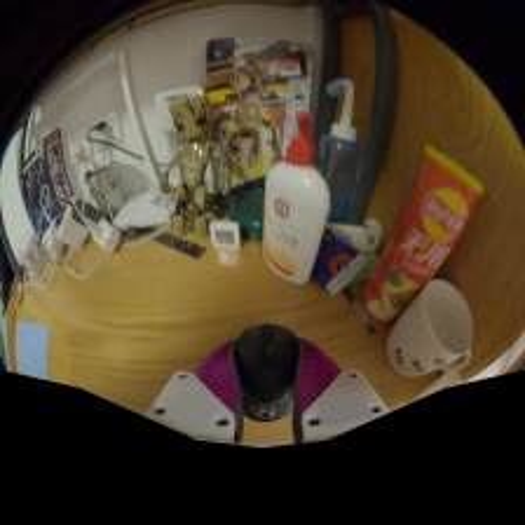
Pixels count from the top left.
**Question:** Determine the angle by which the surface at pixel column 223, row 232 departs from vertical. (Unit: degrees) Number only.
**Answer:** 6

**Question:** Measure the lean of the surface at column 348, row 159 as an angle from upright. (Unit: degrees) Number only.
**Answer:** 6

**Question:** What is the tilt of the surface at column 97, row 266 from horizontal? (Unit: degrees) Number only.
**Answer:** 0

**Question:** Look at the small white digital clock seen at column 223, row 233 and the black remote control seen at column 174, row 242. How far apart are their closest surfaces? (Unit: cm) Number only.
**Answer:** 1.3

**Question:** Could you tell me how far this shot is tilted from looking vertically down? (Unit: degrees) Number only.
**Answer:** 42

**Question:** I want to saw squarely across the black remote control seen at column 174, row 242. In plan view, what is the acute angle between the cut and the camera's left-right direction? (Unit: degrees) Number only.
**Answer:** 66

